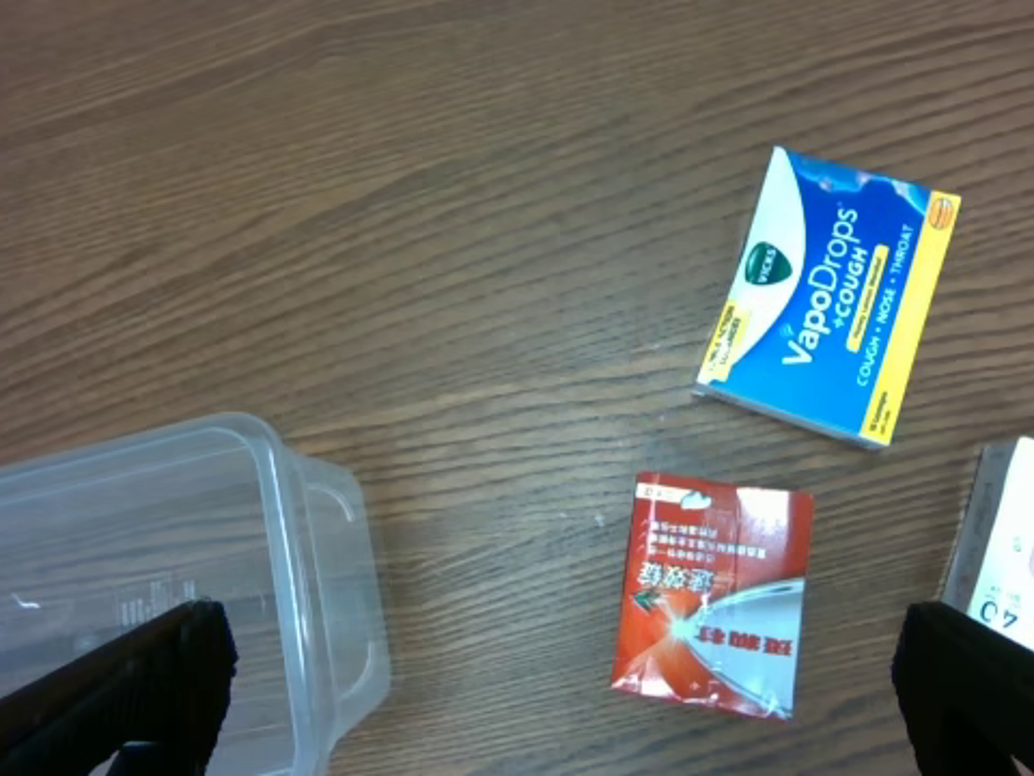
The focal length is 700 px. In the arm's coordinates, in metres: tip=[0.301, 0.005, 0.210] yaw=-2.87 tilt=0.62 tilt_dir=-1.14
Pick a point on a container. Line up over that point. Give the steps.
Container: pixel (54, 548)
Where the gripper would land: (612, 554)
Offset right in the picture ≈ -0.280 m
Offset up in the picture ≈ -0.002 m
Picture right, in the arm's axes = (cos(yaw), sin(yaw)) = (cos(-2.87), sin(-2.87)) = (-0.963, -0.268)
Picture up, in the arm's axes = (-sin(yaw), cos(yaw)) = (0.268, -0.963)
Move = offset right · picture right + offset up · picture up = -0.280 · (-0.963, -0.268) + (-0.002) · (0.268, -0.963) = (0.269, 0.077) m
Goal = tip + move = (0.301, 0.005) + (0.269, 0.077) = (0.570, 0.082) m
Length of the move = √(0.269² + 0.077²) = 0.280 m
Lined up before moving (within 0.02 m)? 0.280 ≥ 0.02, so no
